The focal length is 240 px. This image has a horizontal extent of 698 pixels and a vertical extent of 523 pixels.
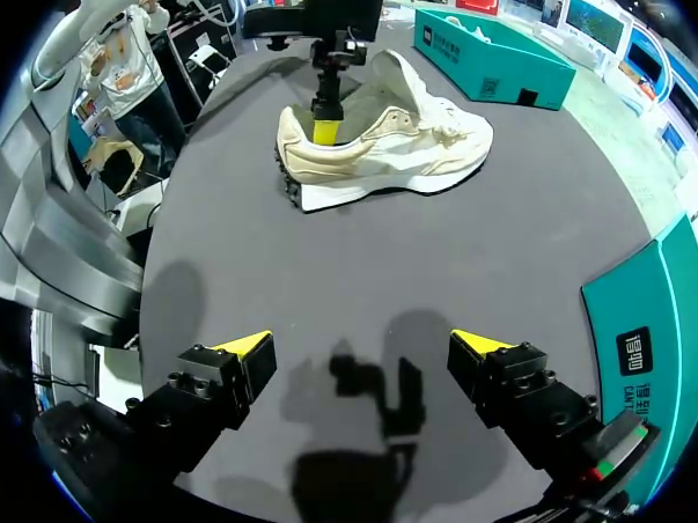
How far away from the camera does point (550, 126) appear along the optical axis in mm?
332

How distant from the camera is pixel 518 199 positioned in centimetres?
27.3

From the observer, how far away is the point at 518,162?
299 mm

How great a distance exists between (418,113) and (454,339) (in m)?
0.207

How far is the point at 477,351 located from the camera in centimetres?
8.8

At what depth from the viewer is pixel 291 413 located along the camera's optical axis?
20.9 centimetres

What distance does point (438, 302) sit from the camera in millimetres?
238

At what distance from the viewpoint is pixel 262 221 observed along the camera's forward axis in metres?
0.300

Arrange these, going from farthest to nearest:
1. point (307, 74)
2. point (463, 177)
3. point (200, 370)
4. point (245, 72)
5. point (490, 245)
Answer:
1. point (245, 72)
2. point (307, 74)
3. point (463, 177)
4. point (490, 245)
5. point (200, 370)

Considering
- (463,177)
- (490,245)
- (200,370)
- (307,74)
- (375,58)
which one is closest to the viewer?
(200,370)

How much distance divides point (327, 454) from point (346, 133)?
1.165 ft

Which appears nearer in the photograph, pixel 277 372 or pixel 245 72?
pixel 277 372

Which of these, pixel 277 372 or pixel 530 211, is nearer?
pixel 277 372

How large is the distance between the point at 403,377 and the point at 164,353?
0.296 meters

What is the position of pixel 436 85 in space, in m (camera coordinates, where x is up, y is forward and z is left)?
(0.376, 0.400, -0.184)

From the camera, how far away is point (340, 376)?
0.723 ft

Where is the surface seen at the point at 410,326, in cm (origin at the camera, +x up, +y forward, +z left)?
(-6.5, 23.2, -6.0)

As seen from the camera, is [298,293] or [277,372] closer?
[277,372]

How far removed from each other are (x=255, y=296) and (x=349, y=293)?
106mm

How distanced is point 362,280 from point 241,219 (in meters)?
0.183

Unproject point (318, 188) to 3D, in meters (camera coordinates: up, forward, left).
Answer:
(0.084, 0.272, 0.035)

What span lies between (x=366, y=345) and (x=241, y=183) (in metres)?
0.286

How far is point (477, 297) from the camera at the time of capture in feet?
0.766
